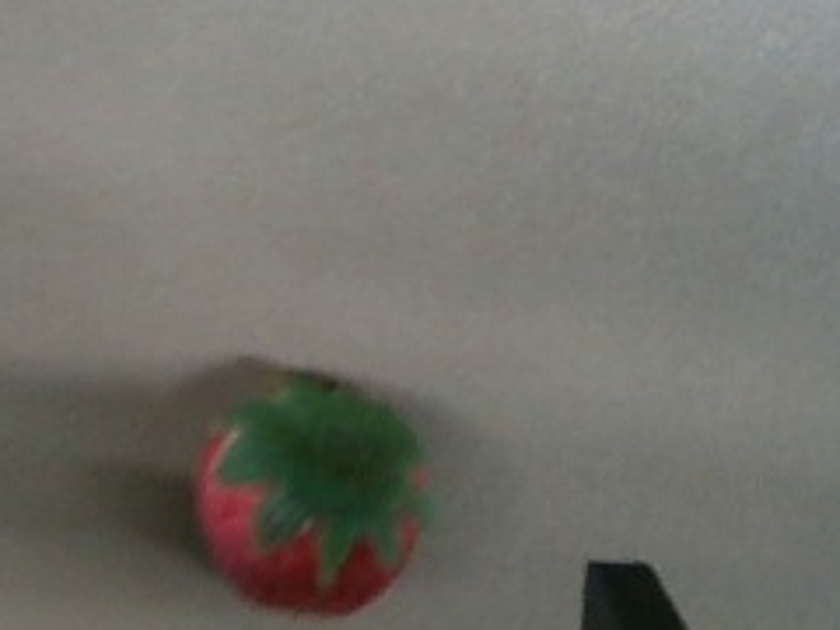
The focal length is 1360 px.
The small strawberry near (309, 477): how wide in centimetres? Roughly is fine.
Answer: 3 cm
